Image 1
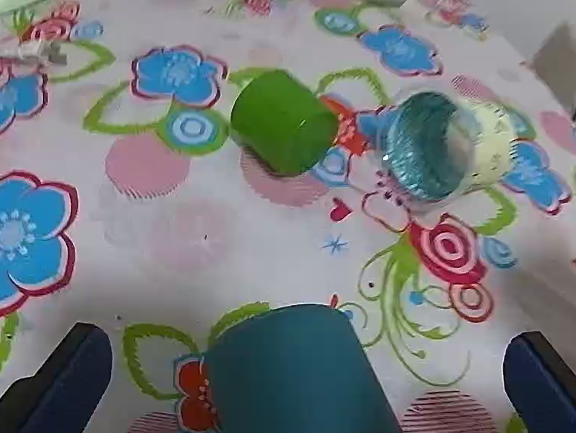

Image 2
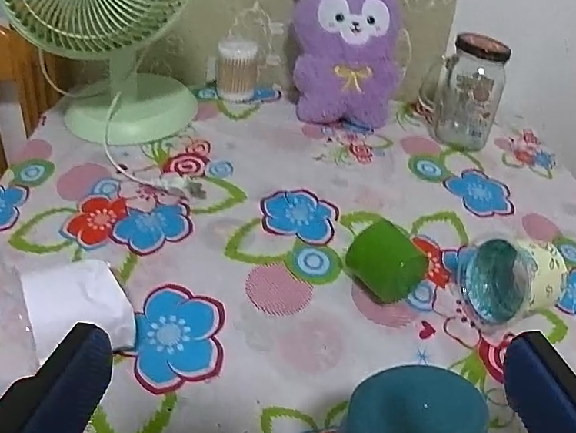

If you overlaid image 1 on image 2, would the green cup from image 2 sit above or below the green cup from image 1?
below

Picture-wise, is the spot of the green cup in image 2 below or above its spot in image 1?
below

